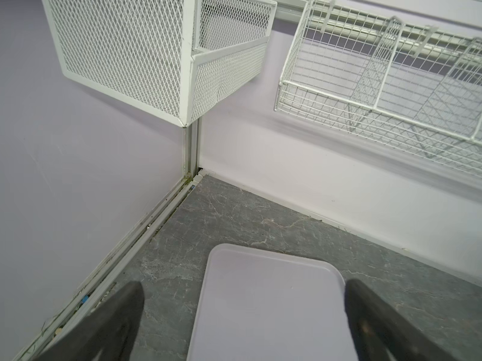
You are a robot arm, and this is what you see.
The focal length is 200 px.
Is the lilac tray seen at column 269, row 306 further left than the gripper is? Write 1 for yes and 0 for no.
0
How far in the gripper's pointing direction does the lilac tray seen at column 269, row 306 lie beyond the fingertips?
15.9 centimetres
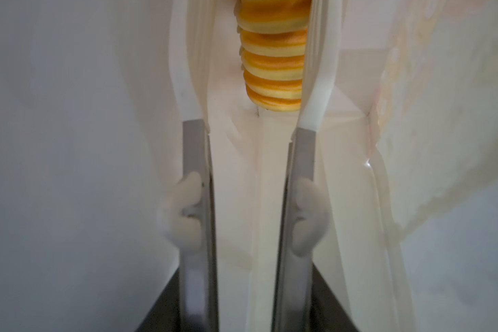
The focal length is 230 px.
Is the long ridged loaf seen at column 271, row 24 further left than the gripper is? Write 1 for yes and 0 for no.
0
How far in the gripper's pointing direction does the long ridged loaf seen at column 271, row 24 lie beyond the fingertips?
8.4 centimetres
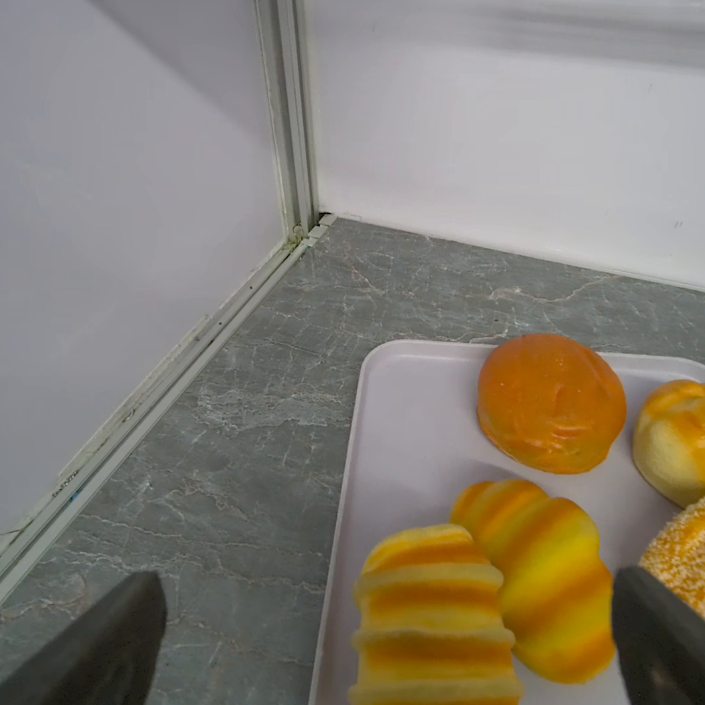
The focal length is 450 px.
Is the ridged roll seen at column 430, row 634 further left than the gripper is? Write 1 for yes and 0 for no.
0
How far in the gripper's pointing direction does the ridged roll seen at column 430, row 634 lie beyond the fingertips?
4.5 centimetres
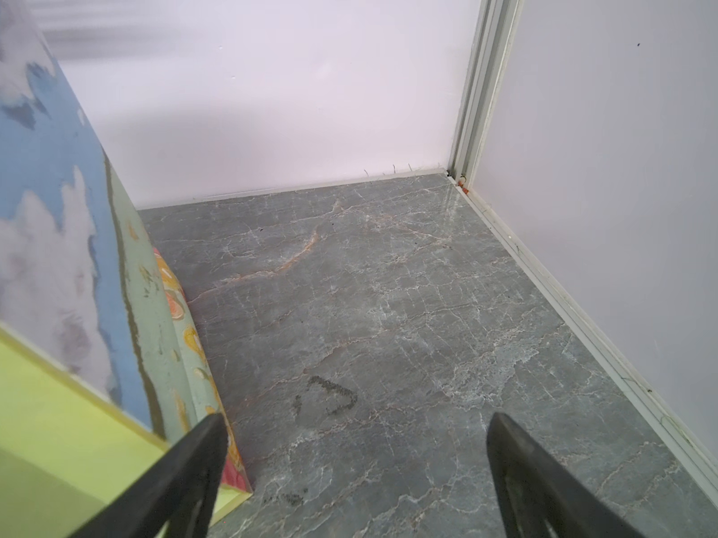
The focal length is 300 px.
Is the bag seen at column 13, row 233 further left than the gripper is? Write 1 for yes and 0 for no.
1
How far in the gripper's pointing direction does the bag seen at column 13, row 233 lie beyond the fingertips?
1.6 centimetres
